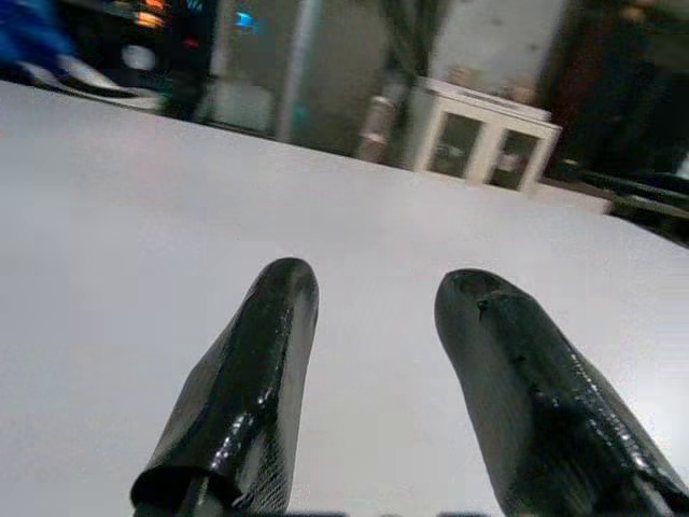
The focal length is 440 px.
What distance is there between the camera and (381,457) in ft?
0.517

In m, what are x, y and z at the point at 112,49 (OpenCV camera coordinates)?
(-0.489, -0.430, 0.907)

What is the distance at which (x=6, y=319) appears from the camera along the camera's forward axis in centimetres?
18.2

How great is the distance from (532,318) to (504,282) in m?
0.015

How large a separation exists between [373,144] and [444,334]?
0.921 metres

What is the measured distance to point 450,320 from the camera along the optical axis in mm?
98

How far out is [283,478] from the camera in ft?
0.220

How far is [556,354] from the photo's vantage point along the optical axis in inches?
2.61

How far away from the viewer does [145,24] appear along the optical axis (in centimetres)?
91.8

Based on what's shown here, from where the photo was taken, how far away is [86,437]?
13.9 cm

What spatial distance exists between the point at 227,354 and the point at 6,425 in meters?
0.121

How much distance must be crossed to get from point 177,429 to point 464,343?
5.6 centimetres

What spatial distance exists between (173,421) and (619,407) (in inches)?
2.49

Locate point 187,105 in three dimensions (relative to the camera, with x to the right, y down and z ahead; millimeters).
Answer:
(-331, -313, 910)

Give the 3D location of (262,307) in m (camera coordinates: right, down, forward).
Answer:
(-0.014, 0.009, 0.073)

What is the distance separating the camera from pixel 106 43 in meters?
0.903

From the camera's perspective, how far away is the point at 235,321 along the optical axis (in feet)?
0.238
